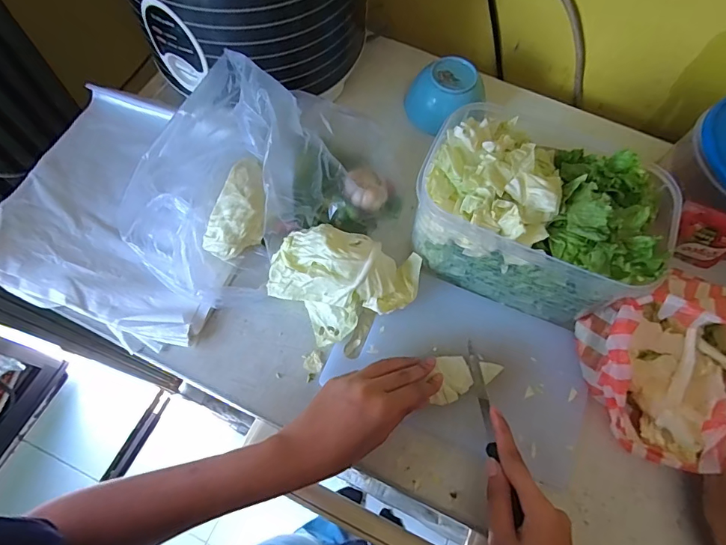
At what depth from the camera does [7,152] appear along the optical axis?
0.561 metres

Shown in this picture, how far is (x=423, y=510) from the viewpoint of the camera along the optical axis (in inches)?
46.36

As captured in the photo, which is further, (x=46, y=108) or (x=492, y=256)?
(x=46, y=108)

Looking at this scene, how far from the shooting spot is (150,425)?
1.327m

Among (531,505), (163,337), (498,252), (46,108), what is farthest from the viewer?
(46,108)

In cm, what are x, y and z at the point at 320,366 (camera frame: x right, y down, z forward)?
(-4.1, 9.1, 42.7)

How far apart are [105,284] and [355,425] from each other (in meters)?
0.296

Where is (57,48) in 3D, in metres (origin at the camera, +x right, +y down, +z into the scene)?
(-0.433, -0.317, 0.621)

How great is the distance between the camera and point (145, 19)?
413 millimetres

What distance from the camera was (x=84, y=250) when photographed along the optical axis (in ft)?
1.510

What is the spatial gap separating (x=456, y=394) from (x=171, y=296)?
298 mm

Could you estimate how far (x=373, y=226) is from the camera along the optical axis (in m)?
0.482

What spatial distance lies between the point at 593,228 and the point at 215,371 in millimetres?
361

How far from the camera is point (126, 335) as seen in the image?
17.29 inches

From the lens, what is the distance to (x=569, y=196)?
1.182 ft

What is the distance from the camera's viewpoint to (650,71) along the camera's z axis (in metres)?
0.555

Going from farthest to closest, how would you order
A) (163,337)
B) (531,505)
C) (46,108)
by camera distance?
(46,108) → (163,337) → (531,505)

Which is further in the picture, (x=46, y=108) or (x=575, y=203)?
(x=46, y=108)

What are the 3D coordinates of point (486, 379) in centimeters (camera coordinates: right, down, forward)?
(11.6, 10.0, 41.0)

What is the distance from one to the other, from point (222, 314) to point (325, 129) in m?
0.217

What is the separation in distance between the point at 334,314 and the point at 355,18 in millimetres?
316

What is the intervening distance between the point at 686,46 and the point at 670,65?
0.025 m

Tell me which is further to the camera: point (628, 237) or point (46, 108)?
point (46, 108)
